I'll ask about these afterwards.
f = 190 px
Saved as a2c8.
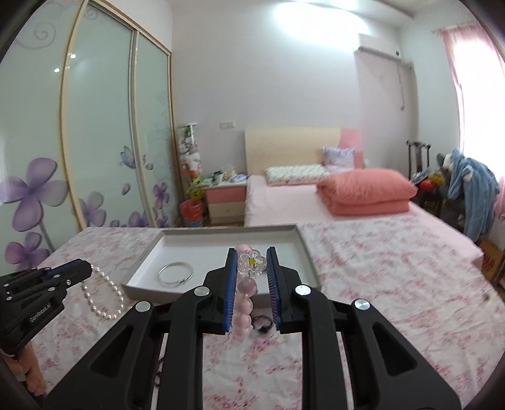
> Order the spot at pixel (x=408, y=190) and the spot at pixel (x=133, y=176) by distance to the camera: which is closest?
the spot at pixel (x=408, y=190)
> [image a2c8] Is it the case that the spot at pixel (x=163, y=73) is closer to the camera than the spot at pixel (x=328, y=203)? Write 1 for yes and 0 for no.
0
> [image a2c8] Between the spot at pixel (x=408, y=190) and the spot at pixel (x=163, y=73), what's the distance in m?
around 2.72 meters
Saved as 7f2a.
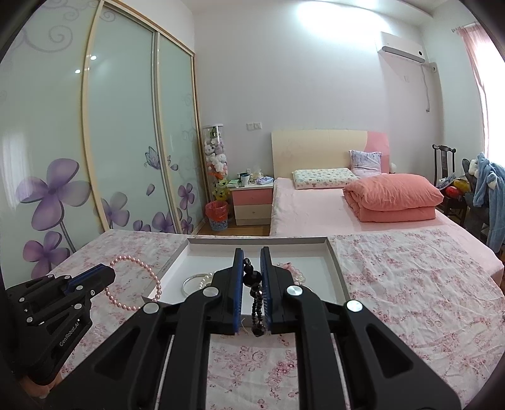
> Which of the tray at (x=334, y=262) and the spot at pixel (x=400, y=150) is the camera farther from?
the spot at pixel (x=400, y=150)
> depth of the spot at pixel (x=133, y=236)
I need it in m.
around 0.55 meters
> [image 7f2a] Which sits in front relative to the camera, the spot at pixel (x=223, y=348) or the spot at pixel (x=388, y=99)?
the spot at pixel (x=223, y=348)
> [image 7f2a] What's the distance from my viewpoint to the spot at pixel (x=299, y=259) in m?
around 0.39 meters
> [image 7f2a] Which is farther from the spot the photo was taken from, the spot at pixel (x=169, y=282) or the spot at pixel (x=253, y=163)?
the spot at pixel (x=253, y=163)
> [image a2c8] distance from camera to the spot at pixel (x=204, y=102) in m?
around 2.10 meters
